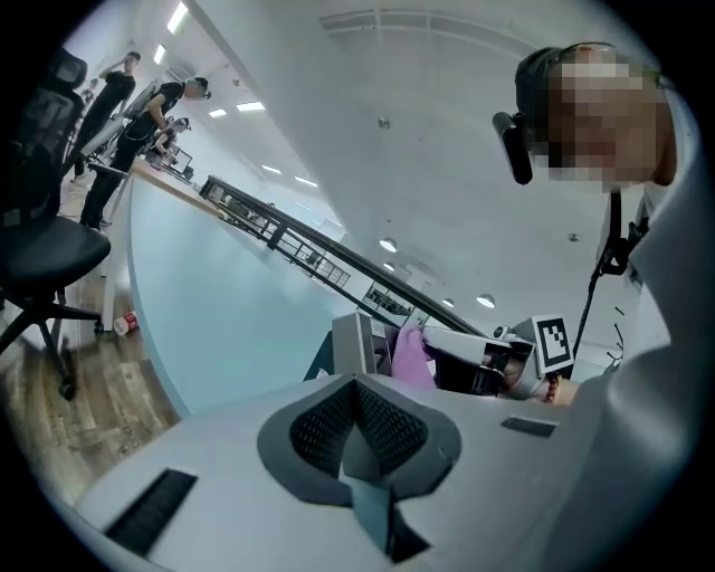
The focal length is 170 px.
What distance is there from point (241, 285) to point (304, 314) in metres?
0.151

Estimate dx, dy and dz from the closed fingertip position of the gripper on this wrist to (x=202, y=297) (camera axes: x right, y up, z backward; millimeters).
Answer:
(-210, 39, -64)

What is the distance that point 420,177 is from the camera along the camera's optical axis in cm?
301.2

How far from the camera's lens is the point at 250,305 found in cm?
25.2

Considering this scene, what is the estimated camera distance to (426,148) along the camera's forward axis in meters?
2.376

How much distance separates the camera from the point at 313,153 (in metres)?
2.540

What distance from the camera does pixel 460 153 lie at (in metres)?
2.129

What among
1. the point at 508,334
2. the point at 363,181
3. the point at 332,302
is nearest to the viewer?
the point at 508,334

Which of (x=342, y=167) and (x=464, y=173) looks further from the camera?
(x=342, y=167)

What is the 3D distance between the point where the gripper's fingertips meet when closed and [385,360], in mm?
45

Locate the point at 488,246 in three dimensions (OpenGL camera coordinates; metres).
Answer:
(3.252, 0.996, -3.512)

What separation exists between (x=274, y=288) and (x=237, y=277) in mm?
108

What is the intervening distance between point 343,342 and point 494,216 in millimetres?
4125

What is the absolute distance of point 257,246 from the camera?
0.809 meters

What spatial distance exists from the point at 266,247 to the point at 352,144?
3.171 metres

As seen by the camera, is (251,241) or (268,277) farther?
(251,241)

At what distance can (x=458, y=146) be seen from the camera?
2.044 m

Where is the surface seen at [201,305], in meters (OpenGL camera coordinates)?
(-0.189, -0.023, -0.160)

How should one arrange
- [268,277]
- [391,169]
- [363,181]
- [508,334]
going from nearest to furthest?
[508,334]
[268,277]
[391,169]
[363,181]

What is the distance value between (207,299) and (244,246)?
537 millimetres

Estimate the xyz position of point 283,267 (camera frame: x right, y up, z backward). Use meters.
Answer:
(-0.343, 0.087, -0.735)

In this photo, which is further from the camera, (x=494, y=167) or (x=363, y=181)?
(x=363, y=181)

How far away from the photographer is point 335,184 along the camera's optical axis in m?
3.594

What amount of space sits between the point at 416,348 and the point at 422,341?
0.087ft

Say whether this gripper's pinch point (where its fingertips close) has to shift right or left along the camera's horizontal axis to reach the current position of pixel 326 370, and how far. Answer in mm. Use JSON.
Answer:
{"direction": "left", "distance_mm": 35}

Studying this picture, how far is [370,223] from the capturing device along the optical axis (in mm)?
5560
